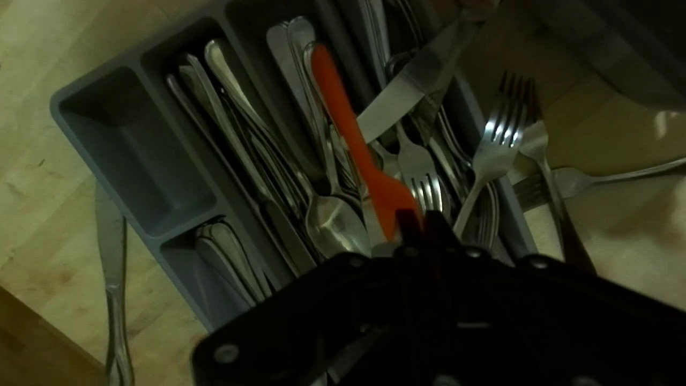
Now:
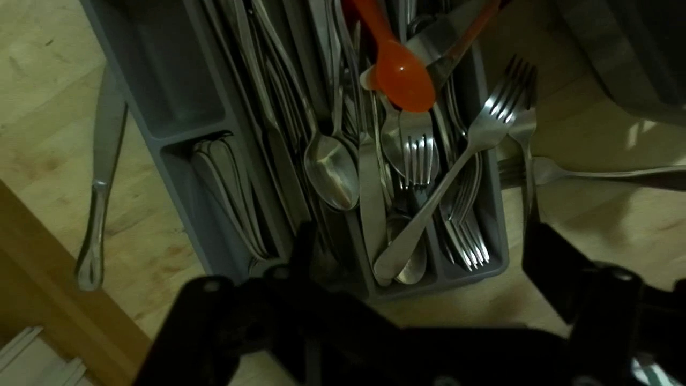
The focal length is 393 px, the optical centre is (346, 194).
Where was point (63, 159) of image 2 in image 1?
[74, 270]
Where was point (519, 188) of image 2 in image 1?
[545, 206]
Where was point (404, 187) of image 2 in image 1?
hidden
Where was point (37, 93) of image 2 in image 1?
[38, 212]
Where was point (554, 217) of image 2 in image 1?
[593, 228]
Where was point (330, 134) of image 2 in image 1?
[328, 193]
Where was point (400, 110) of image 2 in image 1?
[396, 154]
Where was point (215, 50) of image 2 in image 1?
[195, 137]
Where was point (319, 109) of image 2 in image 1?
[310, 170]
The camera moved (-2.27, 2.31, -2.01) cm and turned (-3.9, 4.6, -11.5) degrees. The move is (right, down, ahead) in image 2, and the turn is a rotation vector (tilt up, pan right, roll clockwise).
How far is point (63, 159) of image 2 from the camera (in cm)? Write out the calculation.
Same point in image 1: (74, 270)
Lens distortion: small
Without the rotation = (74, 270) rotated by (3.9, -4.6, 11.5) degrees = (19, 185)
Parallax in x = 19 − 63 = -44 px
Pixels from centre = 19 − 346 = -327 px
Depth = (focal length × move right − pixels from centre × move ahead) / parallax = (393 × (-2.27) − (-327) × (-2.01)) / (-44) = (-892.11 − 657.27) / (-44) = -1549.38 / (-44) = 35.2 cm
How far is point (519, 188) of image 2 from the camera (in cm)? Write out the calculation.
Same point in image 1: (545, 206)
Lens distortion: small
Without the rotation = (545, 206) rotated by (3.9, -4.6, 11.5) degrees = (503, 214)
Parallax in y = 214 − 188 = 26 px
Pixels from centre = 214 − 194 = 20 px
Depth = (focal length × move down − pixels from centre × move ahead) / parallax = (393 × 2.31 − 20 × (-2.01)) / 26 = (907.83 − (-40.2)) / 26 = 948.03 / 26 = 36.5 cm
